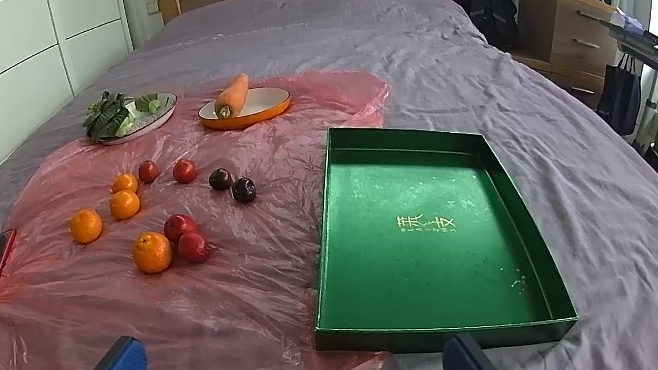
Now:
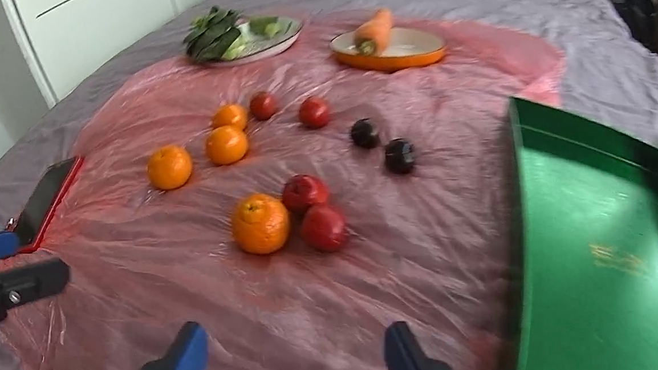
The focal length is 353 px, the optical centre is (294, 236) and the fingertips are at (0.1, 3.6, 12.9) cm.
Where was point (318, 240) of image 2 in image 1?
[190, 255]
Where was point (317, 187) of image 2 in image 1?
[186, 221]
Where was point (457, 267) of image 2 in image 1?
[283, 253]
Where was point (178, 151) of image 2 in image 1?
[90, 213]
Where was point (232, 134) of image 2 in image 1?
[127, 195]
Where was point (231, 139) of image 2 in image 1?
[127, 199]
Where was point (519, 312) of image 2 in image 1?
[319, 274]
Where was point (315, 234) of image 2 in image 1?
[187, 251]
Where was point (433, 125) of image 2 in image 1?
[271, 164]
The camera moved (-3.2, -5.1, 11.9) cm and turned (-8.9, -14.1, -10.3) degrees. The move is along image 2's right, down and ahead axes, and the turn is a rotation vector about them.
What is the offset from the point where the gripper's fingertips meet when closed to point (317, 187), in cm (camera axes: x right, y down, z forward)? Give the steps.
Match in image 1: (186, 221)
Lens distortion: too large to triangulate
Depth by eye ≈ 25.9 cm
Right of the camera = (x - centre x) * depth / focal length = (317 - 294) * 25.9 / 353 = 1.7 cm
Down from the camera = (y - centre y) * depth / focal length = (187 - 236) * 25.9 / 353 = -3.6 cm
Offset = (right, down, depth) - fingertips = (1.7, -3.6, 25.9) - (0.1, 3.6, 12.9) = (1.6, -7.2, 13.0) cm
Between the fingers? no
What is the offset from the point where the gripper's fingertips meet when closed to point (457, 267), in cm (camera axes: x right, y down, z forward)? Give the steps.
Match in image 1: (283, 253)
Lens distortion: too large to triangulate
Depth by eye ≈ 21.2 cm
Right of the camera ≈ 10.6 cm
Down from the camera ≈ 2.1 cm
Offset = (right, down, depth) - fingertips = (10.6, 2.1, 21.2) - (0.1, 3.6, 12.9) = (10.5, -1.5, 8.3) cm
Between the fingers? no
